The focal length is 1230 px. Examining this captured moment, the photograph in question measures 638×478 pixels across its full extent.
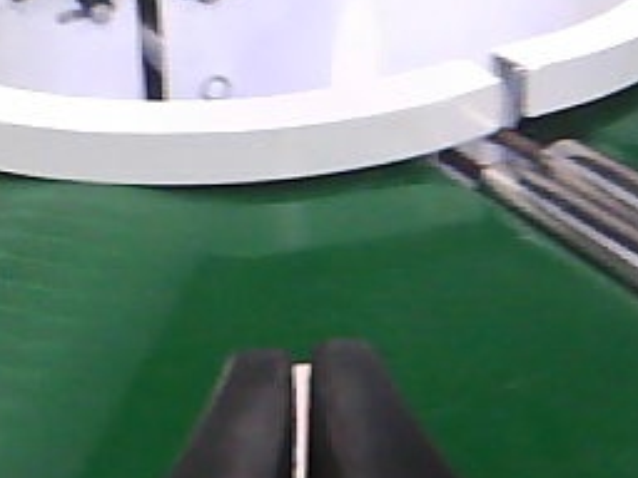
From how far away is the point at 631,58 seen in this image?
743 millimetres

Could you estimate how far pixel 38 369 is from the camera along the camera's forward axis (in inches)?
20.67

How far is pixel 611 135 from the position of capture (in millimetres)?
722

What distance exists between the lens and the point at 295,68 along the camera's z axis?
1.20m

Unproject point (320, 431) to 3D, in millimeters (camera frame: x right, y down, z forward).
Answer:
(0, 17, 113)

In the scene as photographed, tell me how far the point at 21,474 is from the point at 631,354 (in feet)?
0.82

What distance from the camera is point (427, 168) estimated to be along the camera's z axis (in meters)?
0.68

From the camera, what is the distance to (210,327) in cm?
55.0

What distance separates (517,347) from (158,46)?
706 mm

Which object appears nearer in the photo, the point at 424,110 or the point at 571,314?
the point at 571,314

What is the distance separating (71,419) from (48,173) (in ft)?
0.67

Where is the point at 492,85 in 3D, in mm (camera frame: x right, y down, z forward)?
(97, -86, 688)

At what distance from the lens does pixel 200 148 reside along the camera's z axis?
644 millimetres

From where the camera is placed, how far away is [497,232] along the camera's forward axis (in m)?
0.62

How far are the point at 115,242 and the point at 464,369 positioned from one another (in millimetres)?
193

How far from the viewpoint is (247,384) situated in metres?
0.11

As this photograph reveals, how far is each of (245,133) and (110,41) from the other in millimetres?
519

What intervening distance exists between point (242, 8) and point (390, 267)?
2.090 ft

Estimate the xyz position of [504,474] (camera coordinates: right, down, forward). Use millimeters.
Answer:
(68, 86, 464)

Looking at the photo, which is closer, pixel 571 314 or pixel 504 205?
pixel 571 314
